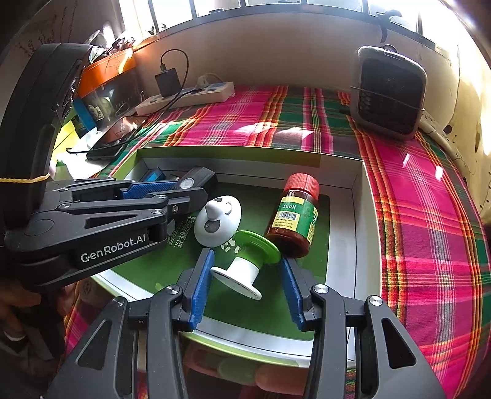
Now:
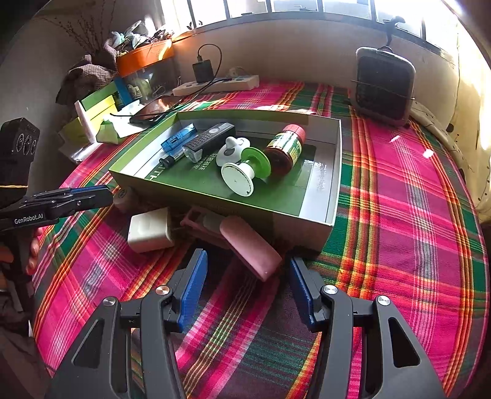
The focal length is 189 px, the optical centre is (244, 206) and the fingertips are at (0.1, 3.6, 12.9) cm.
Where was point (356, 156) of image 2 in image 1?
[376, 202]
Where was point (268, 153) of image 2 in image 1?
[274, 238]
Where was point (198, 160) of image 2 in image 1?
[172, 232]
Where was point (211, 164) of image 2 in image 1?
[189, 236]
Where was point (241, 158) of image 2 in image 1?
[233, 240]
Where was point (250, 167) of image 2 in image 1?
[252, 263]
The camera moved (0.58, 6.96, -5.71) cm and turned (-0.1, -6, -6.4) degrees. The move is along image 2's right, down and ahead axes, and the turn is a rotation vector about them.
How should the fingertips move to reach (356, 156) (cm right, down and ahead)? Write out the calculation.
Same point in image 1: (376, 202)
Lens distortion: too large to triangulate
Depth by eye ≈ 19.1 cm
Right of the camera ≈ 13.4 cm
Down from the camera ≈ -5.8 cm
Offset = (right, down, depth) − fingertips = (13.4, -5.8, 19.1) − (0.1, 3.6, 12.9) = (13.3, -9.4, 6.2) cm
Would closing now pinch that exact spot? no
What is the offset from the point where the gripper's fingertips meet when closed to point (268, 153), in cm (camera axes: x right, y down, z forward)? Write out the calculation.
Same point in image 1: (274, 238)
Lens distortion: small
Corrected for the turn = (274, 238) rotated by (0.1, 6, 6.4) degrees = (291, 243)
Disparity in y = 243 − 153 = 90 px
Pixels from centre = 243 − 206 = 37 px
Depth = (focal length × move down − pixels from centre × move ahead) ÷ disparity = (189 × 6.96 − 37 × (-5.71)) ÷ 90 = (1315.44 − (-211.27)) ÷ 90 = 1526.71 ÷ 90 = 17.0 cm
Right of the camera = (x − centre x) × depth ÷ focal length = (268 − 244) × 17.0 ÷ 189 = 2.2 cm
Down from the camera = (y − centre y) × depth ÷ focal length = (153 − 206) × 17.0 ÷ 189 = -4.8 cm
Offset = (right, down, depth) − fingertips = (2.2, -4.8, 17.0) − (0.1, 3.6, 12.9) = (2.1, -8.4, 4.1) cm
Would closing now pinch that exact spot? no
